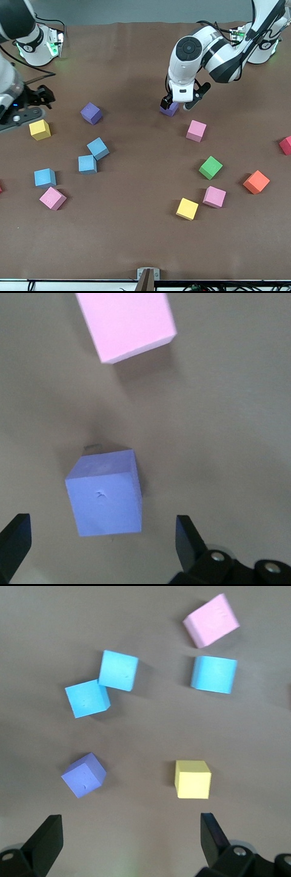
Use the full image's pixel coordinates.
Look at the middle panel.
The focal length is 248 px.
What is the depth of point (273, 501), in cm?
26.6
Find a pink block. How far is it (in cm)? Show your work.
Location: (123, 317)
Opposite edges: (87, 324), (166, 294)
Apparent span = √((166 − 87)² + (324 − 294)²) = 85 px
Actual span ≈ 6.0 cm
Distance from the camera = focal length × actual span ÷ apparent span = 248 × 6.0 ÷ 85 = 17.5 cm
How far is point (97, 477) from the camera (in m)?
0.210
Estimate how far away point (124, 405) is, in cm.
25.5
